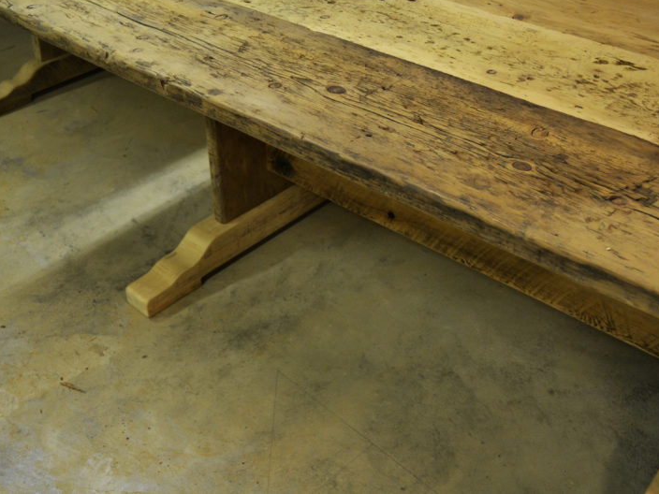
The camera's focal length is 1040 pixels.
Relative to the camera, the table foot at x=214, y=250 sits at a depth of 8 feet.
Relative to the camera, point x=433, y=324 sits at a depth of 8 feet.
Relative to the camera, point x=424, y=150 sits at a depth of 5 feet.
